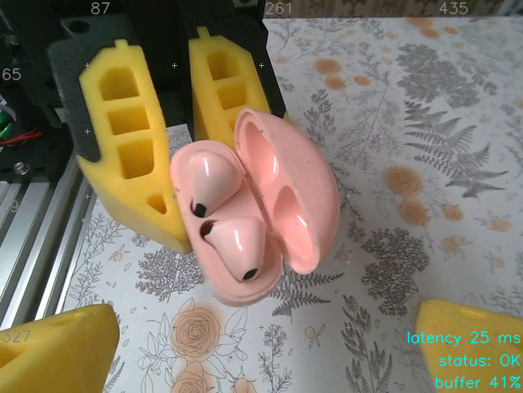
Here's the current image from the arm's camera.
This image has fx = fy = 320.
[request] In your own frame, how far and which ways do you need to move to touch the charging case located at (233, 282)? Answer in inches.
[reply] About 0.4 inches left, 0.7 inches up and 0.2 inches back.
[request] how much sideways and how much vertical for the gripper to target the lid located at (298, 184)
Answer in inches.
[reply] 0.3 inches right and 1.7 inches up, roughly.
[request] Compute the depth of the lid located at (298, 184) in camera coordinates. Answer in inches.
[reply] 3.0 inches, roughly.
